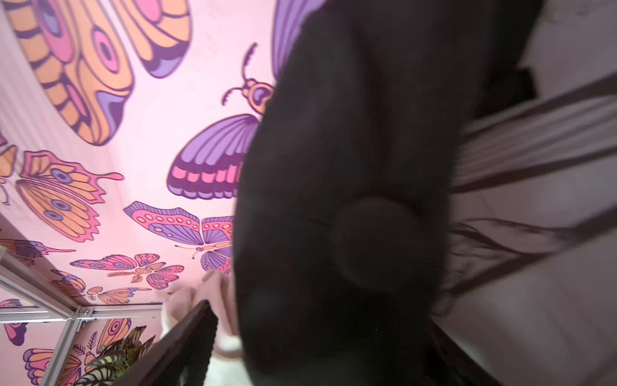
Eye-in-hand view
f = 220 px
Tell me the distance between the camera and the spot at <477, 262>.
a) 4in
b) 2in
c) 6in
a
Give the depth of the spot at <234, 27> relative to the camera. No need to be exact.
6in.
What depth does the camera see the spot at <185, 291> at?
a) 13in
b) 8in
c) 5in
b
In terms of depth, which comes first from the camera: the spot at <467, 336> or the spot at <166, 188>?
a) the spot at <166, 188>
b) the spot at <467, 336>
b
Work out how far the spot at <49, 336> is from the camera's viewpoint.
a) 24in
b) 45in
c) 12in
a
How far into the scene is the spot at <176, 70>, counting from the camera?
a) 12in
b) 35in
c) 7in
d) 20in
c
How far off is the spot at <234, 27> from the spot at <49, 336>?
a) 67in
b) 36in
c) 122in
b
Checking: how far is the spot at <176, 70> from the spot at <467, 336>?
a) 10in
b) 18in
a
